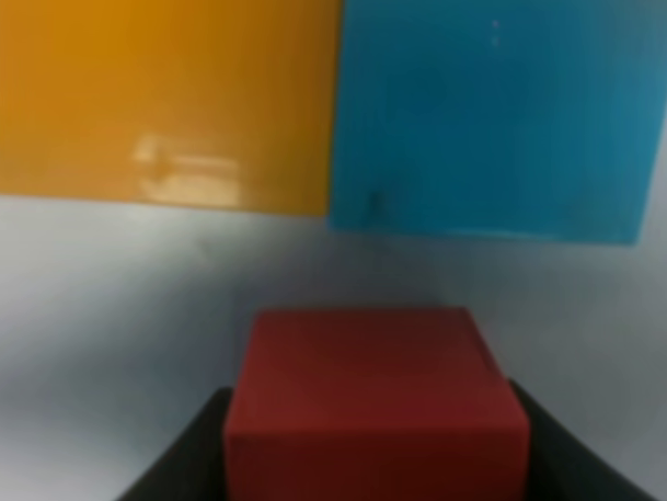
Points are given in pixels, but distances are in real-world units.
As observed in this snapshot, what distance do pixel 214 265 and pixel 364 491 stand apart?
0.160ft

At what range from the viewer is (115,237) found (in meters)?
0.120

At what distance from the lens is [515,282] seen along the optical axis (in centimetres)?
12.5

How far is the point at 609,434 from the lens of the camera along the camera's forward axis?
10.3 cm

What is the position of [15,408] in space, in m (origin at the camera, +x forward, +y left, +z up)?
(0.127, 0.060, -0.030)

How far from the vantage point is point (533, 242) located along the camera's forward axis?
4.84 inches

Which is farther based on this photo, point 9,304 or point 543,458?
point 9,304

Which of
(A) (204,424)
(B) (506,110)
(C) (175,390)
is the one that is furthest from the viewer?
(C) (175,390)

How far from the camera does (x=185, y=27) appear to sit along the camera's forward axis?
0.086 meters

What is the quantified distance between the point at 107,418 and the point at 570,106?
0.081 metres

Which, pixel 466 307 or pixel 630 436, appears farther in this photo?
pixel 466 307

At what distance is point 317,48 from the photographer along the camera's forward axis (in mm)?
86

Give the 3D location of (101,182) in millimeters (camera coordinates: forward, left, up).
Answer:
(90, 31, 9)

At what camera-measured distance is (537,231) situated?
0.089 metres

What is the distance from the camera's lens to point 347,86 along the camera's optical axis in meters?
0.085

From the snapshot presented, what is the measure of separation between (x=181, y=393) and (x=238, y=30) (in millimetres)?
71
